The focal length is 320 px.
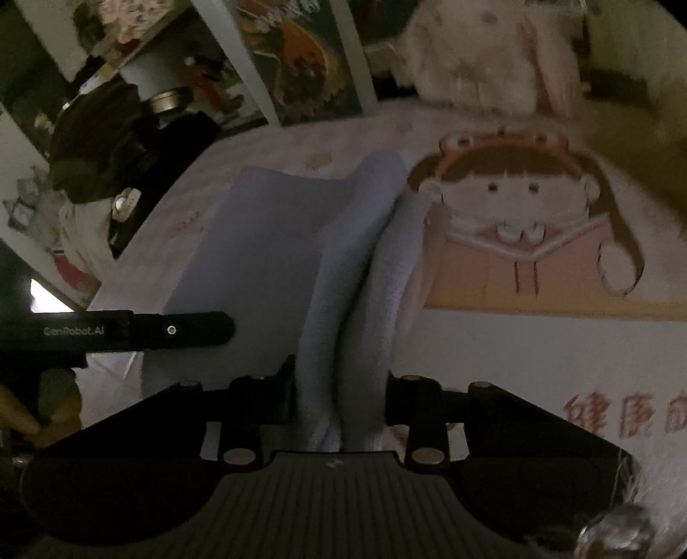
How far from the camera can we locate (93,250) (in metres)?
0.53

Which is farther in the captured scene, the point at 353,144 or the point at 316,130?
the point at 316,130

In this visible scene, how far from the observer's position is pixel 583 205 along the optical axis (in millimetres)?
194

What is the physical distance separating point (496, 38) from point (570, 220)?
209mm

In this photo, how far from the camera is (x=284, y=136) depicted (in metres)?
0.47

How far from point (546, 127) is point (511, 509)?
367 millimetres

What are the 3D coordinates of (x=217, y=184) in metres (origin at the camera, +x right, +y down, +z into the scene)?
(-0.176, -0.159, 0.460)

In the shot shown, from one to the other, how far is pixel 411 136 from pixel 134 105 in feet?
1.96

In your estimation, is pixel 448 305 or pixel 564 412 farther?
pixel 448 305

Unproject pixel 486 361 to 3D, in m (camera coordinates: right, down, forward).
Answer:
(0.091, 0.044, 0.170)

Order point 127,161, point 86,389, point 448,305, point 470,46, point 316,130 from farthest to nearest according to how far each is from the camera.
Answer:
1. point 127,161
2. point 316,130
3. point 86,389
4. point 470,46
5. point 448,305

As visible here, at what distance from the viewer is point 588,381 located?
134 mm

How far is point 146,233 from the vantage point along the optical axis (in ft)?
1.56

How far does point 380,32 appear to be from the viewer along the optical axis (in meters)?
0.38

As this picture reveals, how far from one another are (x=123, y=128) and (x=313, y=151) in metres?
0.46

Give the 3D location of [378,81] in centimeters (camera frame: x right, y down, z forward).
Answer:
(7.2, -31.2, 41.3)

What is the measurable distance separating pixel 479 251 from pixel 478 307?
46 mm

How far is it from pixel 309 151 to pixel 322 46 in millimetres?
155

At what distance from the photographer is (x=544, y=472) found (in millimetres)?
44

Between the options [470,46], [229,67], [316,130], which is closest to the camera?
[470,46]

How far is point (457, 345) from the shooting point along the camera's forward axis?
183mm

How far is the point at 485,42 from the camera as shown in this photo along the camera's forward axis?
235 mm

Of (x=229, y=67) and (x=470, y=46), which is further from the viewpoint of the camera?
(x=229, y=67)
